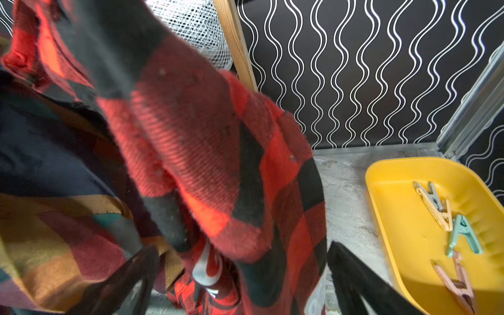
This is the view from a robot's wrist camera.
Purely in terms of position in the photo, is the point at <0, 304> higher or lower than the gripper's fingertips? lower
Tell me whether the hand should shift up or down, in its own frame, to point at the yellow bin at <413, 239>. down
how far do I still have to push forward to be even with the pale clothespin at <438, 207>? 19.9 cm
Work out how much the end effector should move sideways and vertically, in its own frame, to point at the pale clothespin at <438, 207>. right: 36.5 cm, then down: 14.4 cm
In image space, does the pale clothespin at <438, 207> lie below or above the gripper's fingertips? above
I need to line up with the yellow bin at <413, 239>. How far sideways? right: 30.6 cm
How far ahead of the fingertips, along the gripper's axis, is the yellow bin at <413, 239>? 16.4 cm
